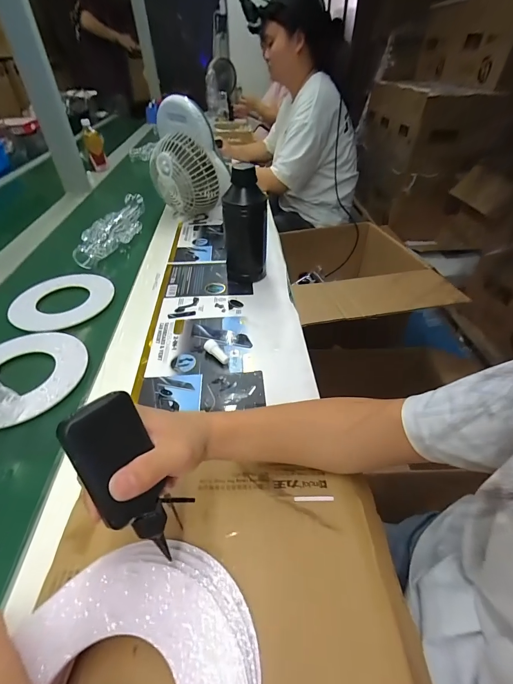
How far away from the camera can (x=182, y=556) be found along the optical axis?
0.301 meters

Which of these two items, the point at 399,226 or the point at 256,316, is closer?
the point at 256,316

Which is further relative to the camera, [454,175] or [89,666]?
[454,175]

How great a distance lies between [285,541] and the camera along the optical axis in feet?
1.091

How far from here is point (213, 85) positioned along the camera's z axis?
2.048 metres

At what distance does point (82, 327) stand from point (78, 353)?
86 mm

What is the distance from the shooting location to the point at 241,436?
333 mm

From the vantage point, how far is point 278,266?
74.5cm

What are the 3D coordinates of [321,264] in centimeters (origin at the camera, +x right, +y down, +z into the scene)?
(26.3, -31.6, 131.3)

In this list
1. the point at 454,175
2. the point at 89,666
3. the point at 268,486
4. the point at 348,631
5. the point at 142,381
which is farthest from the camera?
the point at 454,175

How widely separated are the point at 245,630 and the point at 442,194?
2341mm

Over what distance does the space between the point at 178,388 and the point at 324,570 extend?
29.2 cm

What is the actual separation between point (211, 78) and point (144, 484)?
2.556 m

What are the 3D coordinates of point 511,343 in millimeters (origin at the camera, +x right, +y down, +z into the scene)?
(1010, 4, 1282)

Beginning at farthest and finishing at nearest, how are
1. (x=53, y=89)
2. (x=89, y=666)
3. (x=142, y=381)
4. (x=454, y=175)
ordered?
1. (x=454, y=175)
2. (x=53, y=89)
3. (x=142, y=381)
4. (x=89, y=666)

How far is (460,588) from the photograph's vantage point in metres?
0.349

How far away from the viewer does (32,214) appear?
122.9cm

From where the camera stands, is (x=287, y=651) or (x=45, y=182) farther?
(x=45, y=182)

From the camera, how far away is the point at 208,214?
0.943 m

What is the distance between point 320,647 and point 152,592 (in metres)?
0.158

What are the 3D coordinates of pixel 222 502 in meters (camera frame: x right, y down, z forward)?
(-0.038, 0.178, 0.359)

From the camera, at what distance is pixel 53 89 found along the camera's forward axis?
1.021 meters

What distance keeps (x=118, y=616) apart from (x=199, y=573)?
0.222ft
